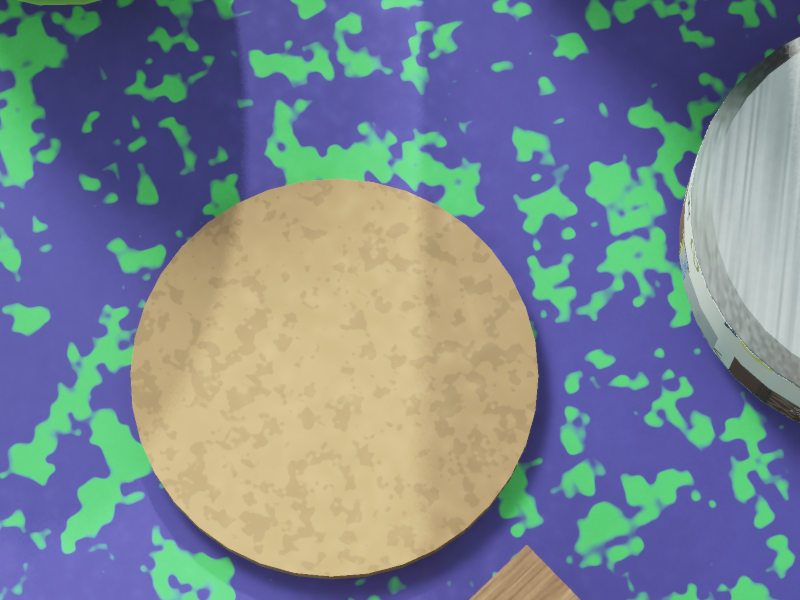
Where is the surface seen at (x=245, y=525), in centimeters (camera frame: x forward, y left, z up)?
(60.2, 3.2, -4.7)

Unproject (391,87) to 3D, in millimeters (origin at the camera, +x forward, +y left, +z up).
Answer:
(630, 2, 46)

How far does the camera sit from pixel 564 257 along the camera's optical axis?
2.034 ft

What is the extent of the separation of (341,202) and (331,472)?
0.059m

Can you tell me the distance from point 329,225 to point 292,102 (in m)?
0.031

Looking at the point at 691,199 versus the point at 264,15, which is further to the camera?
the point at 264,15

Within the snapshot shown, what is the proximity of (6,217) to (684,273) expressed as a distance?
14.6 cm

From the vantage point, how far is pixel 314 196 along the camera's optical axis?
0.619 metres

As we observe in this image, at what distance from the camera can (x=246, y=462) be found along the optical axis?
23.82 inches

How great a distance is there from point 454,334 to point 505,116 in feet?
0.168

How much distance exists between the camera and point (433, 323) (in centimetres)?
61.2

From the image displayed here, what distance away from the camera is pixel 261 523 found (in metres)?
0.602

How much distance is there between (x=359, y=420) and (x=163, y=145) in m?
0.076

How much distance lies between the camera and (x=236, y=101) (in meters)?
0.629

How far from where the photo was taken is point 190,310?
613 mm

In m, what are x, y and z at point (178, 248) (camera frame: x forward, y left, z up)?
(0.621, 0.048, 0.011)

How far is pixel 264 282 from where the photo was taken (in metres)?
0.615

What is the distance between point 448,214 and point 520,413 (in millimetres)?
46

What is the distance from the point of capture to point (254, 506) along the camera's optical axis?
0.603 meters
